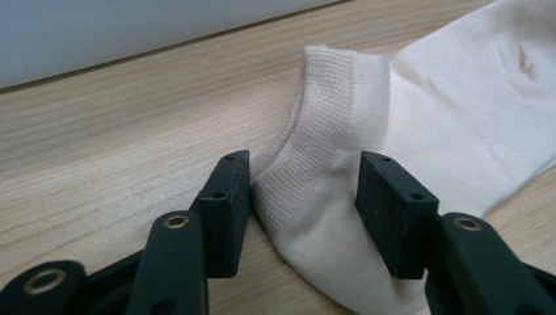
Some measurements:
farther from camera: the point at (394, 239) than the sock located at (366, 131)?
no
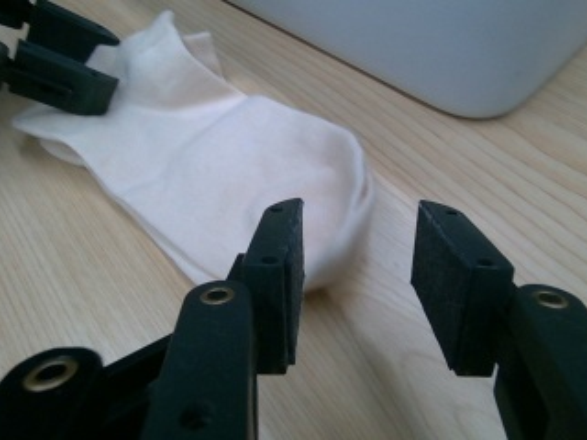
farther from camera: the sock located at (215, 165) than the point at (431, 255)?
yes
